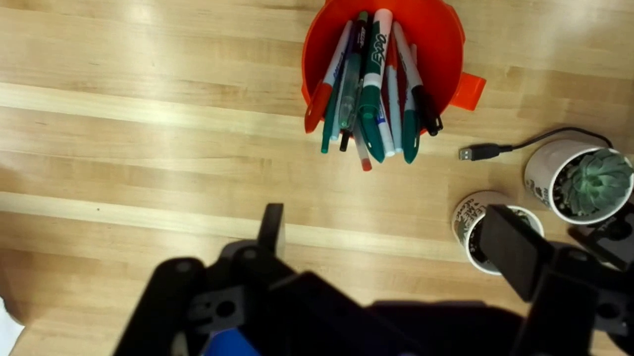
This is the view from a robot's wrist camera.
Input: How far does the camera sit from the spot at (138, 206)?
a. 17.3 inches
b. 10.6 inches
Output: a
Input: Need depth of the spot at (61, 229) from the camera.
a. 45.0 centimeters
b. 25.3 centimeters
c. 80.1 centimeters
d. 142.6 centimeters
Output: a
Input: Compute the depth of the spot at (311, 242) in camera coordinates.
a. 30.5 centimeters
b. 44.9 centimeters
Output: b
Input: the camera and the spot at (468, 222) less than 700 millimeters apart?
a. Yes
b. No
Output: a
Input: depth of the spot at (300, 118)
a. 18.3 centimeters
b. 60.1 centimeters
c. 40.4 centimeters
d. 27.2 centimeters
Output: c
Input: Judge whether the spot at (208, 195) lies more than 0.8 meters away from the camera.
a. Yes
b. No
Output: b
